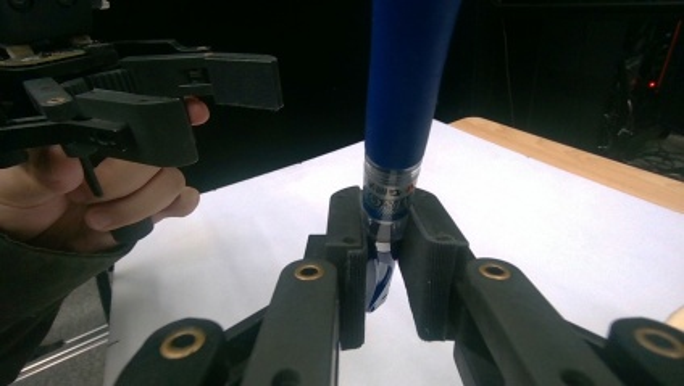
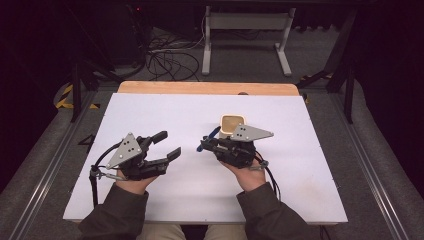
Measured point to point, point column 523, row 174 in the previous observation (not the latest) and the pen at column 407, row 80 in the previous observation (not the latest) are forty-three centimetres apart.
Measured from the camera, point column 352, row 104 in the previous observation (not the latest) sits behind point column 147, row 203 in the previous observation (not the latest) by one hundred five centimetres.
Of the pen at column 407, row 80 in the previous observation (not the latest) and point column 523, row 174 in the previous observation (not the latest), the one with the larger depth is point column 523, row 174 in the previous observation (not the latest).
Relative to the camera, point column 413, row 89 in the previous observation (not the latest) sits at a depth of six centimetres.
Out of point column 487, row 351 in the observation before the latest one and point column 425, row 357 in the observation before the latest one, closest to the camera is point column 487, row 351 in the observation before the latest one.
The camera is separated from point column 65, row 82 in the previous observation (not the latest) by sixteen centimetres.
